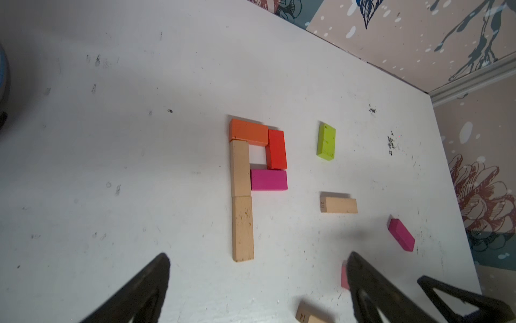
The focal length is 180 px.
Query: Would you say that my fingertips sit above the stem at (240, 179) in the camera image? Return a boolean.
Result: false
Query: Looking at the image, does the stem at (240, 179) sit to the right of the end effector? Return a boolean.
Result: false
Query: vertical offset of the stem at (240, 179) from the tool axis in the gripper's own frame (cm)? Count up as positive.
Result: -5.1
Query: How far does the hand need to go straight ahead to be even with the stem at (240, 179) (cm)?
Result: 15.0
